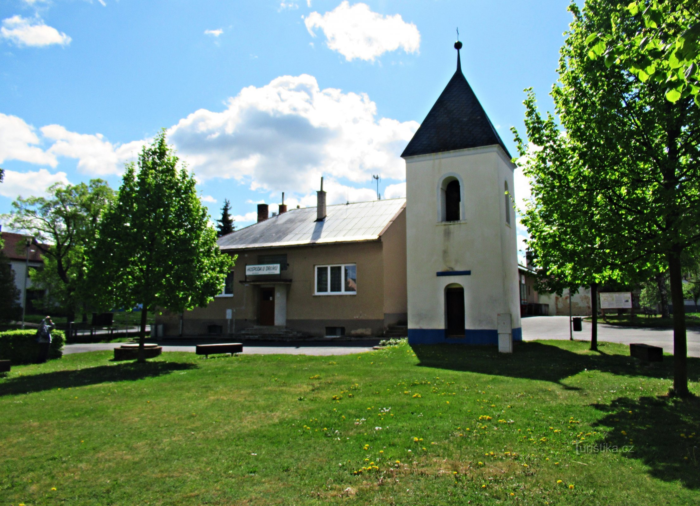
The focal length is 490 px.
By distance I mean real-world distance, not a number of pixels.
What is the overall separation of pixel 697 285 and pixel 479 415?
1716 inches

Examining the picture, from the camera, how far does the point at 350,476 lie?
5660mm

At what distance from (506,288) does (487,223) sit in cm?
271

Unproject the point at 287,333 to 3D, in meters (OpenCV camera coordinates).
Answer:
(-3.60, 4.61, 28.25)

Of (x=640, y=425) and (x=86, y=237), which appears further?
(x=86, y=237)

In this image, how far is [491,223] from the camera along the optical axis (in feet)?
65.5

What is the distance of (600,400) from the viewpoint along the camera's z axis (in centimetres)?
939

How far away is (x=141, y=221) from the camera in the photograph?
16719mm

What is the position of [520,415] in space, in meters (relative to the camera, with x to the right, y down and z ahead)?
(2.85, 2.72, 8.22)

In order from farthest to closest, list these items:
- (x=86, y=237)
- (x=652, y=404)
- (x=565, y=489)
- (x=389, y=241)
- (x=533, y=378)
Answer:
(x=389, y=241) → (x=86, y=237) → (x=533, y=378) → (x=652, y=404) → (x=565, y=489)

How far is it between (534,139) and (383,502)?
9733mm

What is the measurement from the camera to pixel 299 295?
29.0 m

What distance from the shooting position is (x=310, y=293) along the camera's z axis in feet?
93.7

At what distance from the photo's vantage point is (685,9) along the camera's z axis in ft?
20.9

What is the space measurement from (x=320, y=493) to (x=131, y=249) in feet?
45.0

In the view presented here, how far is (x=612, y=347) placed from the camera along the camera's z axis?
18.2 m

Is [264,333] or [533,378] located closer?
[533,378]

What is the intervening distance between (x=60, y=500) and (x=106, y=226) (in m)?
13.1

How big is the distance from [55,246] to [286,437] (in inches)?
1738

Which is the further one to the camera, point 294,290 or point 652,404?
point 294,290

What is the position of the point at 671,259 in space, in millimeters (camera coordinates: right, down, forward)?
(6474, 125, 9914)

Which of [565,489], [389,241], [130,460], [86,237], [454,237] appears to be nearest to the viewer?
[565,489]

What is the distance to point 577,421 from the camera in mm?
7773
